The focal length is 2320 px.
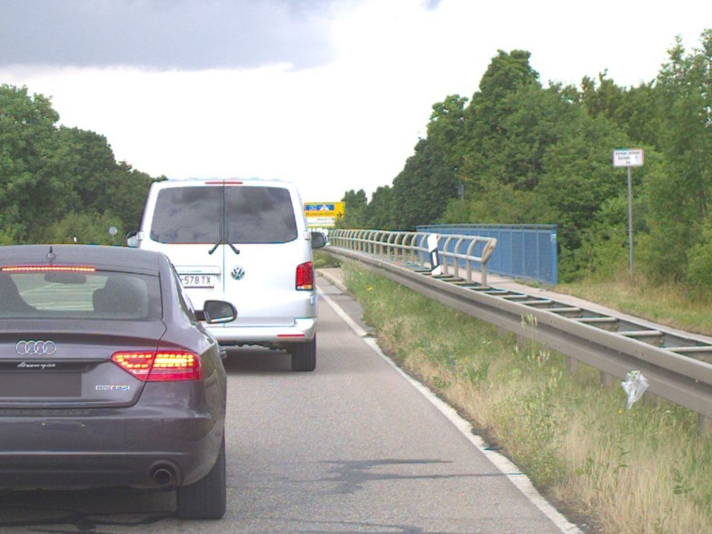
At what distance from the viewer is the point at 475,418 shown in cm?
1787

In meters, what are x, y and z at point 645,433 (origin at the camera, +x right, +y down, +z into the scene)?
(1.72, 0.98, 13.87)

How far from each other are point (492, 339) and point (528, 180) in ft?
186

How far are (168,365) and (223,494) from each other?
34.8 inches

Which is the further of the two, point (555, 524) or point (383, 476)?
point (383, 476)

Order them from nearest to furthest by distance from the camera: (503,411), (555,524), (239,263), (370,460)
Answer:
1. (555,524)
2. (370,460)
3. (503,411)
4. (239,263)

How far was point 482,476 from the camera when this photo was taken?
13976 mm

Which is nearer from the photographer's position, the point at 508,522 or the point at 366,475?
the point at 508,522

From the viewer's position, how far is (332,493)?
1324cm

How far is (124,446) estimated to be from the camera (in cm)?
1079

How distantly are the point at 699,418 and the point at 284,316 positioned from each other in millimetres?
9058

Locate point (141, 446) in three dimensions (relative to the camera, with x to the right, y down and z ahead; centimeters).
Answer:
(-100, 83, 1082)

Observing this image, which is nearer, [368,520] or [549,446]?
[368,520]

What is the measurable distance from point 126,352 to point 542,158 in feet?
229

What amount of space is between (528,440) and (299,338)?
23.2 feet

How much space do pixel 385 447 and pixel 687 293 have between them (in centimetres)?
2431

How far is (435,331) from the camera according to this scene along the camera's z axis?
89.2ft

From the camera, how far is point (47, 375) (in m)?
11.0

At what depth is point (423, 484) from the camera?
535 inches

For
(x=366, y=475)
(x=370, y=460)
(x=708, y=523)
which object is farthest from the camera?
(x=370, y=460)

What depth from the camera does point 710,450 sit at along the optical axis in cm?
1345

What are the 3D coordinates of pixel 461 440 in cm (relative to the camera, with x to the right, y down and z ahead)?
(73, 120, 1617)

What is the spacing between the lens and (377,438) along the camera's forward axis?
1648 cm
